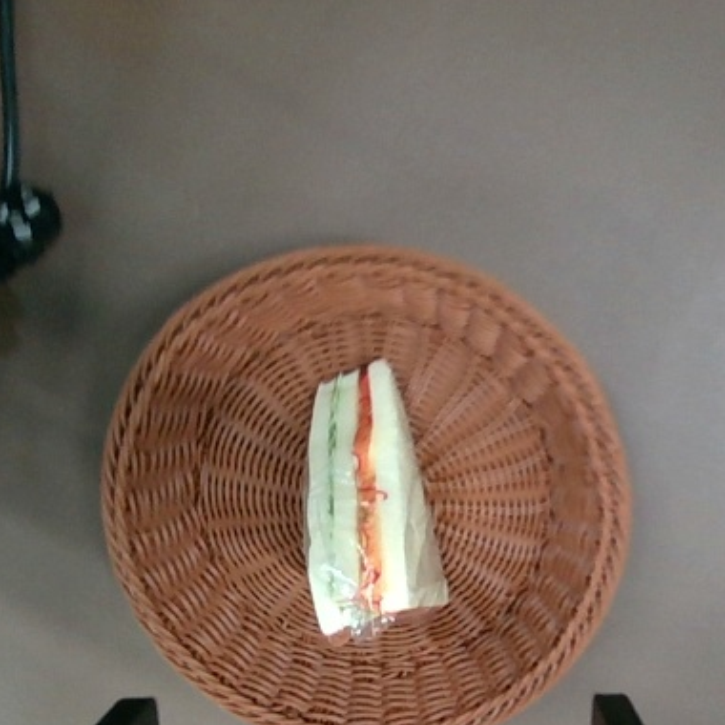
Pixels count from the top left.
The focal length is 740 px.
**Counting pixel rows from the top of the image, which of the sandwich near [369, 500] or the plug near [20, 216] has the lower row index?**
the plug

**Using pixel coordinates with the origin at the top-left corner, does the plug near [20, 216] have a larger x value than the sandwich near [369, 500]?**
no

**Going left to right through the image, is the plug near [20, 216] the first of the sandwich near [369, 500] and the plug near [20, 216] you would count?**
yes

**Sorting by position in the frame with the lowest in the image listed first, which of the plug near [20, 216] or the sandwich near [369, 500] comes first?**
the sandwich

